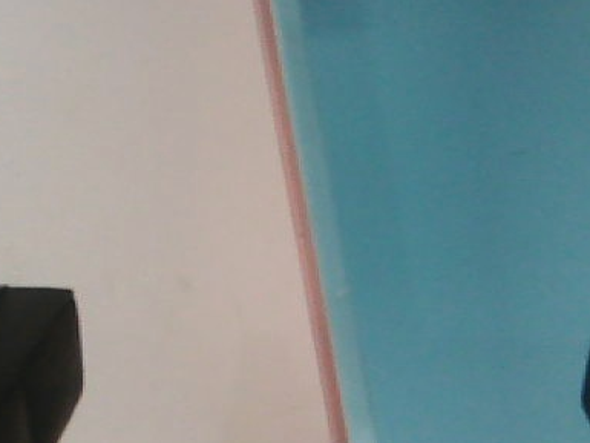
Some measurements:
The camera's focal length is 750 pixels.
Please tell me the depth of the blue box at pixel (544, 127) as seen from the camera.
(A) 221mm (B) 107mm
A
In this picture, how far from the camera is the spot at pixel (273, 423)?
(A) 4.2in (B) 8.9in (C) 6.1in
B
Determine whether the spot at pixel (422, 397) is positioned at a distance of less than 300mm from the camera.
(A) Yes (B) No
A
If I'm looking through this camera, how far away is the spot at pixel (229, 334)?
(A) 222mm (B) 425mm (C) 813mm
A
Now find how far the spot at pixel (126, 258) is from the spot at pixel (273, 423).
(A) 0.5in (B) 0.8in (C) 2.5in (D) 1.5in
C
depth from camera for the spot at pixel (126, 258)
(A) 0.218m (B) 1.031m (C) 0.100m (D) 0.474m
A
